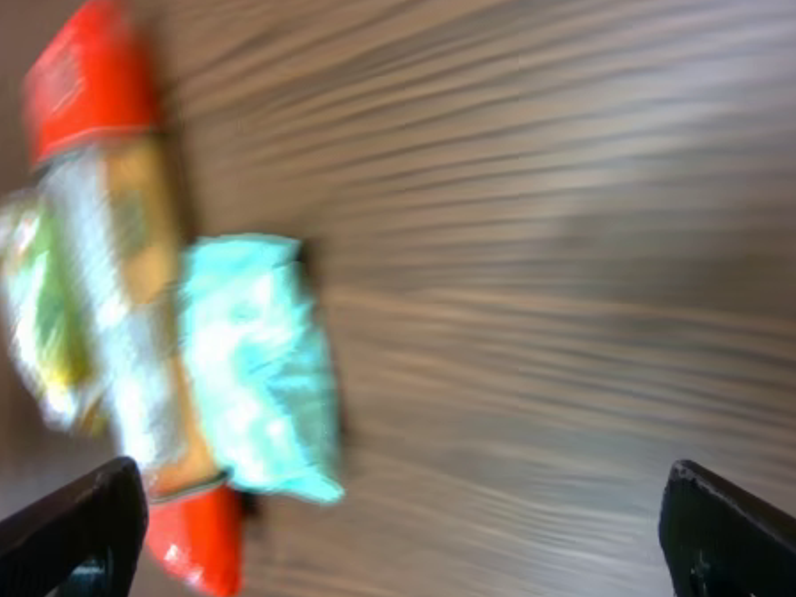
Are my finger tips less than 47 cm off from the package located at [256, 352]? yes
